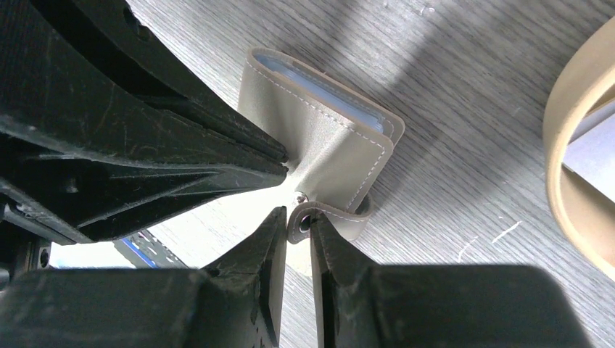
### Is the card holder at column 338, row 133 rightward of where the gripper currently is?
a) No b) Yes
b) Yes

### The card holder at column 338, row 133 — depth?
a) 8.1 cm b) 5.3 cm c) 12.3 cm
c) 12.3 cm

